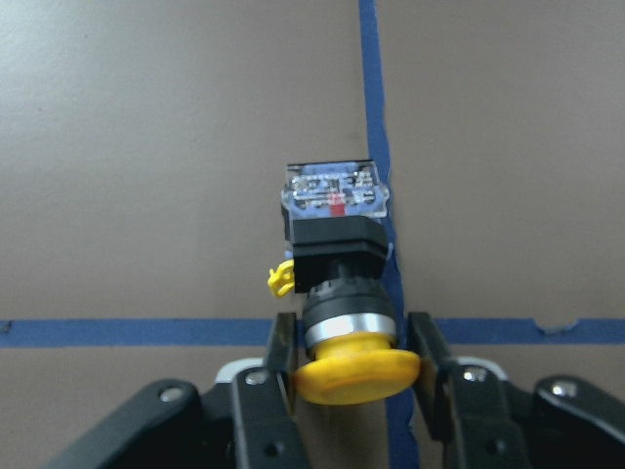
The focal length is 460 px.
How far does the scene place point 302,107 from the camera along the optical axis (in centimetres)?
22.6

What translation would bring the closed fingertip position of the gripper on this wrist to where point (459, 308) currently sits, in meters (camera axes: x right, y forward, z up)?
(0.043, 0.020, 0.009)

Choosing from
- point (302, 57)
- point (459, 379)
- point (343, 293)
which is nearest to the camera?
point (459, 379)

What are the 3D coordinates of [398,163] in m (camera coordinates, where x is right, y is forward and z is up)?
(0.036, 0.212, 0.032)

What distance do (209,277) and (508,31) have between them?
219 mm

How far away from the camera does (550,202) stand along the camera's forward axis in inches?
8.10

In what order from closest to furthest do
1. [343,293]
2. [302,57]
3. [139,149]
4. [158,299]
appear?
[343,293]
[158,299]
[139,149]
[302,57]

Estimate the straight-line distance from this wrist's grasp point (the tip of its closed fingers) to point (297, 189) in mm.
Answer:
57

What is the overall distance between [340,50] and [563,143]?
0.408ft

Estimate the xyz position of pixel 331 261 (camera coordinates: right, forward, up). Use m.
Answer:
(0.004, 0.149, -0.009)

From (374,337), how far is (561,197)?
0.413 feet

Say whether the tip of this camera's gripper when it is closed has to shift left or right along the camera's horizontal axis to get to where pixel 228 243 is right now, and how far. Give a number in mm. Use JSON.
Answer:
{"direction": "left", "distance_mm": 49}

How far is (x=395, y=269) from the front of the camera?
0.609ft

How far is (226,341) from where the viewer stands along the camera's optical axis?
167mm

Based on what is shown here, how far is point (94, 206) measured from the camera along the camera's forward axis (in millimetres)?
193

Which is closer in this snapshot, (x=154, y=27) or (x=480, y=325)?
(x=480, y=325)

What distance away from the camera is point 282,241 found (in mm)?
189

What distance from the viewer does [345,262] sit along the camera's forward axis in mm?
149

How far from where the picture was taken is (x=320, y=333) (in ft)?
0.455

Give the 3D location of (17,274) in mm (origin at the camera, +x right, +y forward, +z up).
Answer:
(-118, 176, -16)

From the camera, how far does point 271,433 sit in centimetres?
8.5

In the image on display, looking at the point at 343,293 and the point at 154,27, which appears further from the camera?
the point at 154,27

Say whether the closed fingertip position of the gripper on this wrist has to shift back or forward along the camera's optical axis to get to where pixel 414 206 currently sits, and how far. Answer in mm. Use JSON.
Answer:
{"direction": "forward", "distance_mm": 42}

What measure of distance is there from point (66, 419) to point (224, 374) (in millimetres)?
64

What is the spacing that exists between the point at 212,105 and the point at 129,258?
0.087 metres

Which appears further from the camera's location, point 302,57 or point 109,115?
point 302,57

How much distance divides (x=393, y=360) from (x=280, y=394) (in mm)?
37
